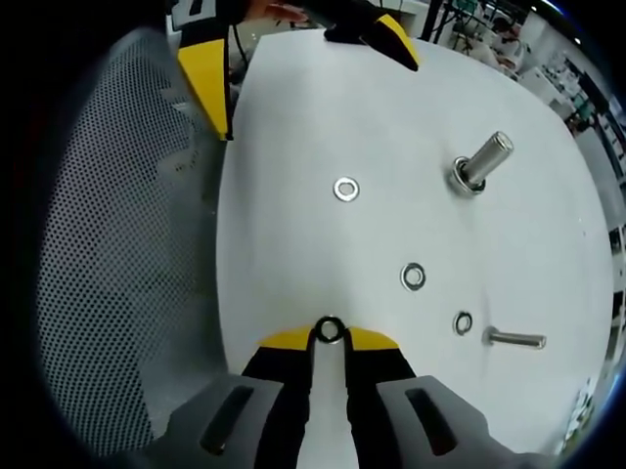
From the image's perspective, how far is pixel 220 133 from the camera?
0.063 metres

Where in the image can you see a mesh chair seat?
(127, 293)

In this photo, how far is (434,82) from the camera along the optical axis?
196mm

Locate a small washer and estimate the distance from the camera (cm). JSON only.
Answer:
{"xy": [463, 322], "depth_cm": 12.0}

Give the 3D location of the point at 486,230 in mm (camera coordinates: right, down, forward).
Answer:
(145, -8, 139)

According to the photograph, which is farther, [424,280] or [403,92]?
[403,92]

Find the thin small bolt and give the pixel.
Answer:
(516, 339)

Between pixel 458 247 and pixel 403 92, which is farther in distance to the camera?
pixel 403 92

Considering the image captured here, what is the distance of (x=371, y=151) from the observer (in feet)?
0.516

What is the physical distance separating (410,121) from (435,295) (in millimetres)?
163

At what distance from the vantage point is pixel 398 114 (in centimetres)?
17.1

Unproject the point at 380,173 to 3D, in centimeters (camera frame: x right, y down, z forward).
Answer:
(4.6, -5.1, 15.2)

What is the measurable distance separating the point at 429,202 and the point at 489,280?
85 mm

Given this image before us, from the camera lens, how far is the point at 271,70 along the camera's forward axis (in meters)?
0.198

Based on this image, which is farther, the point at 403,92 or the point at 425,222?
the point at 403,92

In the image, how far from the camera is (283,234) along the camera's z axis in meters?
0.140

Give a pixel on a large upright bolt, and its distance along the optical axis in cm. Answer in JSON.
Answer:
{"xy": [481, 162], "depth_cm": 11.1}

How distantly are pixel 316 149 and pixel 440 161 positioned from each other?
0.367 ft

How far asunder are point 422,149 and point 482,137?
111 millimetres

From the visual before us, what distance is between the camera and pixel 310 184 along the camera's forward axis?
15.0 cm

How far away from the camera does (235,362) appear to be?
117 mm
